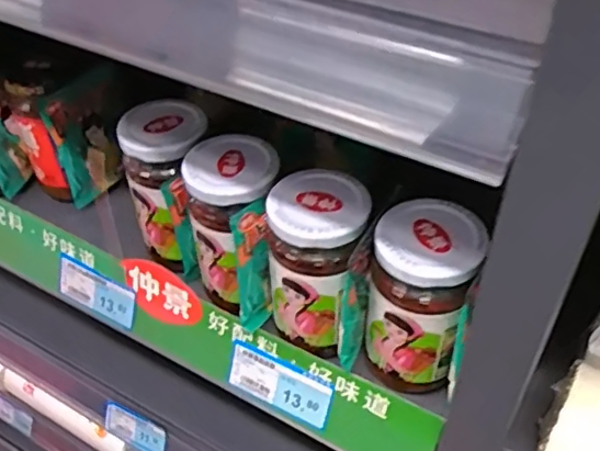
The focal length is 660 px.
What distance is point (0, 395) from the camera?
3.107ft

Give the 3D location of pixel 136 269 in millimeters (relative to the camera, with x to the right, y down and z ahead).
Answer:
(-118, 32, 472)

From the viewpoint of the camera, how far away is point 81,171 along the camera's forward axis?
1.680 feet

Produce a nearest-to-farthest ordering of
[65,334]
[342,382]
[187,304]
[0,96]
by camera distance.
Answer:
[342,382] → [187,304] → [0,96] → [65,334]

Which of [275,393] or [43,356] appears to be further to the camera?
[43,356]

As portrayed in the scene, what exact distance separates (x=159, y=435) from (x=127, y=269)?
26.9 centimetres

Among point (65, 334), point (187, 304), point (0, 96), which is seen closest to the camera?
point (187, 304)

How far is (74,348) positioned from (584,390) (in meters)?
0.624

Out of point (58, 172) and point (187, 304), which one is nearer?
point (187, 304)

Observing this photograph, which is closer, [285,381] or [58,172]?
[285,381]

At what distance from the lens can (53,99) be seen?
0.484m

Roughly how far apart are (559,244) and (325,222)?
5.50 inches

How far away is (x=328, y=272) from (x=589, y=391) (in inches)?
6.00

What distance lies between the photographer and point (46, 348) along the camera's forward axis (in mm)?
799

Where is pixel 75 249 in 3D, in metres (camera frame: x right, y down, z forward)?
(-0.173, 0.019, 0.503)

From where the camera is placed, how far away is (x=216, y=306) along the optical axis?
0.451 m

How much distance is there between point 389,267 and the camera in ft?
1.131

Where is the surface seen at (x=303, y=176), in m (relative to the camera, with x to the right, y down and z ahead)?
(0.002, -0.029, 0.394)

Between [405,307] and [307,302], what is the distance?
63 millimetres

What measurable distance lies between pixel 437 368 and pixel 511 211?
0.550ft

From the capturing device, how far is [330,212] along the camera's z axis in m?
0.372

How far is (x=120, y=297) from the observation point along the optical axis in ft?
1.613

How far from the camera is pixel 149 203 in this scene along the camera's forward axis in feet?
1.464
